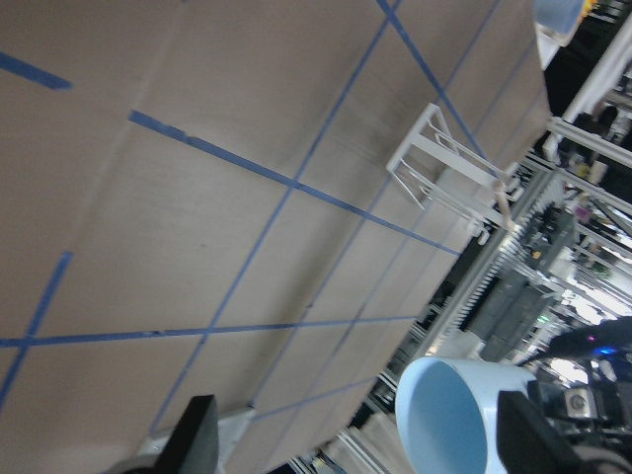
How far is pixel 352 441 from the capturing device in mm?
1631

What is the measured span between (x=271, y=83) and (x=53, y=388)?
40.2 centimetres

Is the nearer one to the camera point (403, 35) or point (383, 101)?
point (403, 35)

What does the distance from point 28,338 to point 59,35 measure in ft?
0.93

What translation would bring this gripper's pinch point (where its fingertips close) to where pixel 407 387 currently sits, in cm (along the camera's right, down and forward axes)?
(6.1, 6.6, 21.8)

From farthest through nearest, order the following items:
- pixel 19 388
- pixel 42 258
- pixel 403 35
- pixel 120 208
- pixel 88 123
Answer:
pixel 403 35 > pixel 19 388 > pixel 120 208 > pixel 42 258 > pixel 88 123

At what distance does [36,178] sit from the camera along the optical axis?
35.5 cm

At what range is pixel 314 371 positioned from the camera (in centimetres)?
107.3

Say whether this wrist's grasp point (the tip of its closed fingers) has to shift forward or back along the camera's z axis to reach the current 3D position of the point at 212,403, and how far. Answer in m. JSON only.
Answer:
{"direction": "back", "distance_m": 0.018}

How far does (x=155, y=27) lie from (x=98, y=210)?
0.17m

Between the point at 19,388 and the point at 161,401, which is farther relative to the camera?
the point at 161,401

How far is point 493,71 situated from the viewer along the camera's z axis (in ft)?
2.80

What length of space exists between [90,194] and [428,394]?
13.13 inches

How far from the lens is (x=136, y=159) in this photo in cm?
41.1

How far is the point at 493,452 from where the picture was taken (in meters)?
0.30

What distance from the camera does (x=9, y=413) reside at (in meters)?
0.47

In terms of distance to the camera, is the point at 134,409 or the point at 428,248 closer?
the point at 134,409

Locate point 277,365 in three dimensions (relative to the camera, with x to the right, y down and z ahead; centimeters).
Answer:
(-8.0, 25.0, 90.0)

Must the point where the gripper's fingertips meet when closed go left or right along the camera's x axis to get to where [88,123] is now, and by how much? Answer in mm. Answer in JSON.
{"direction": "left", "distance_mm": 194}

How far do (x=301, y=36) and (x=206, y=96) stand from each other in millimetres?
123

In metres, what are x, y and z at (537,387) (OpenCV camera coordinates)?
(0.147, 0.100, 0.307)

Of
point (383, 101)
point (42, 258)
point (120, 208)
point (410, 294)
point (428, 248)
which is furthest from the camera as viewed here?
point (410, 294)

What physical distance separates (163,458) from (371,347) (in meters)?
1.23

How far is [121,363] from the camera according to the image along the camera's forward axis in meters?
0.55

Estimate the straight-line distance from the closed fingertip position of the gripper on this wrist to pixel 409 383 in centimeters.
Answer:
23.3

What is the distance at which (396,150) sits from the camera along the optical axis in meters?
0.75

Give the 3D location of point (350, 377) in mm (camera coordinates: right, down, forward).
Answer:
(90, 398, 1314)
